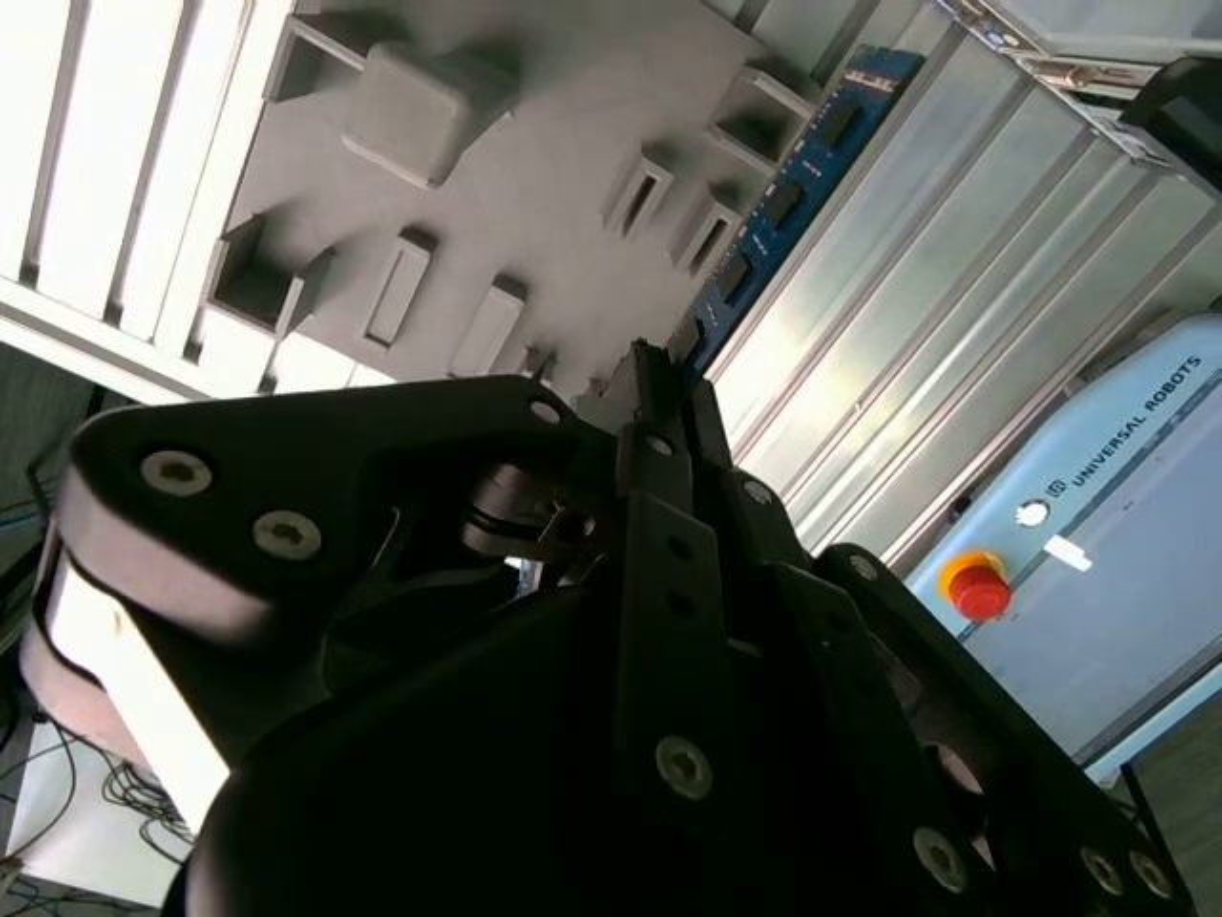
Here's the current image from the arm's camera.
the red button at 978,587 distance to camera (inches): 15.5
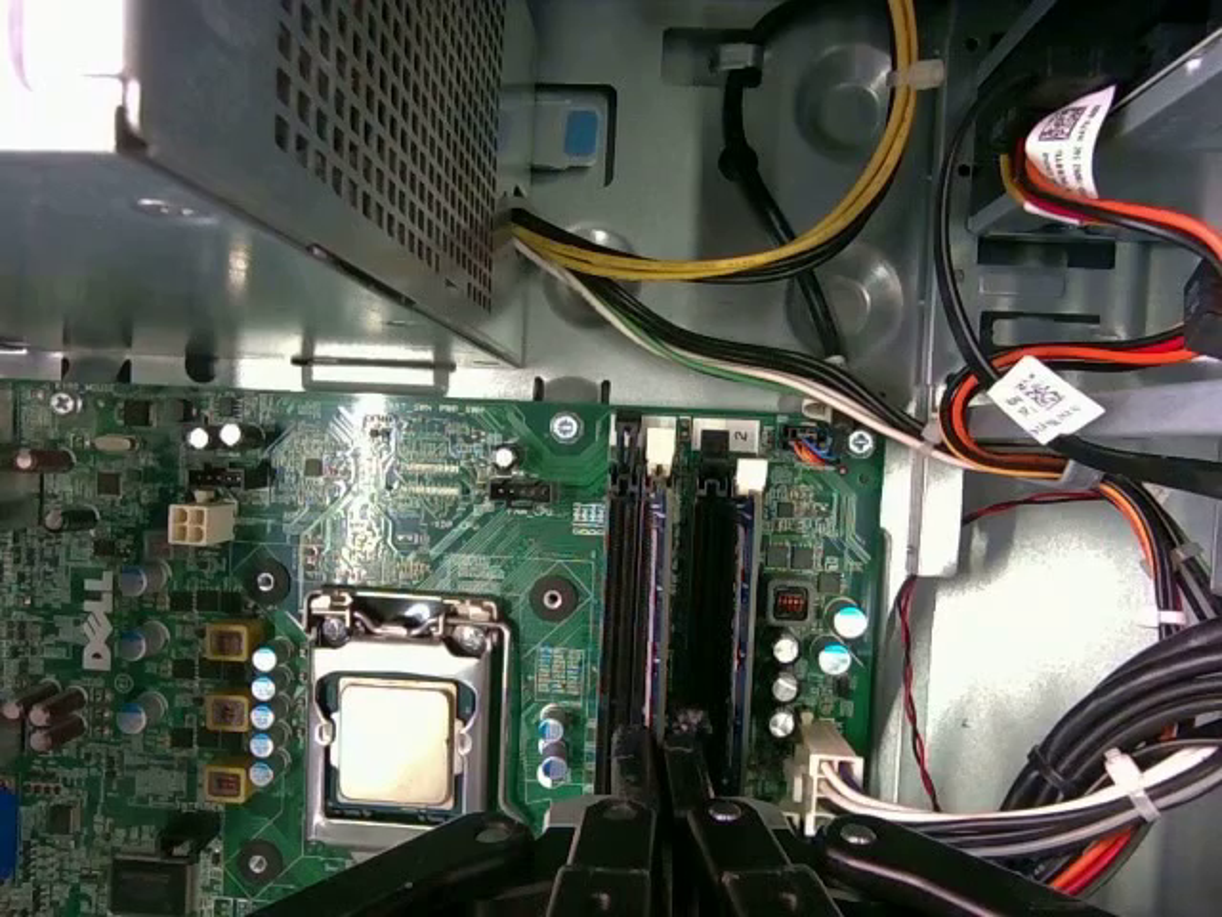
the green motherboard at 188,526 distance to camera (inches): 7.3
